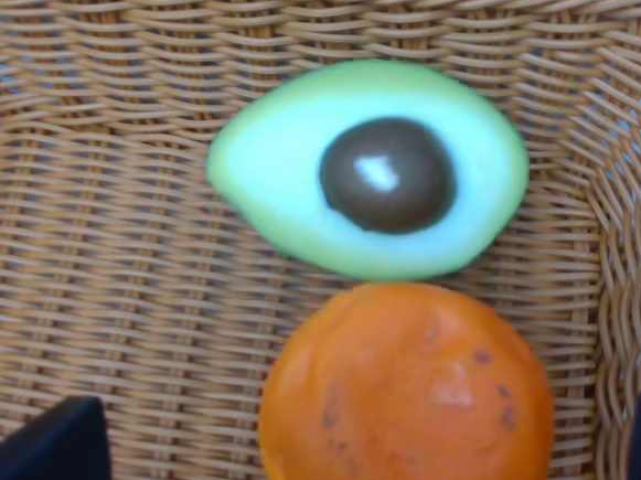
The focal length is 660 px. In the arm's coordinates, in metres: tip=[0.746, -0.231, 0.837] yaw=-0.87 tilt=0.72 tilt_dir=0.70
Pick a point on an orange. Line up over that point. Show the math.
Orange: at (408, 404)
Spot straight below the gripper: (373, 442)
Gap right in the image ≈ 0.008 m
Gap up in the image ≈ 0.008 m
Image right, in the arm's axes = (cos(yaw), sin(yaw)) = (cos(-0.87), sin(-0.87)) = (0.645, -0.764)
Image up, in the arm's axes = (-sin(yaw), cos(yaw)) = (0.764, 0.645)
Move = gap right × image right + gap up × image up = 0.008 × (0.645, -0.764) + 0.008 × (0.764, 0.645) = (0.011, -0.001) m
New position = tip + move = (0.746, -0.231) + (0.011, -0.001) = (0.757, -0.232) m
Length of the move = √(0.011² + (-0.001)²) = 0.011 m
Lined up before the move (within 0.02 m)? 0.011 < 0.02, so yes
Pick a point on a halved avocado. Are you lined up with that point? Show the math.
Halved avocado: at (370, 168)
Spot straight below the gripper: (373, 442)
Gap right in the image ≈ 0.000 m
Gap up in the image ≈ 0.070 m
Image right, in the arm's axes = (cos(yaw), sin(yaw)) = (cos(-0.87), sin(-0.87)) = (0.645, -0.764)
Image up, in the arm's axes = (-sin(yaw), cos(yaw)) = (0.764, 0.645)
Move = gap right × image right + gap up × image up = 0.000 × (0.645, -0.764) + 0.070 × (0.764, 0.645) = (0.053, 0.045) m
New position = tip + move = (0.746, -0.231) + (0.053, 0.045) = (0.799, -0.186) m
Length of the move = √(0.053² + 0.045²) = 0.070 m
Lined up (within 0.02 m)? 0.070 ≥ 0.02, so no
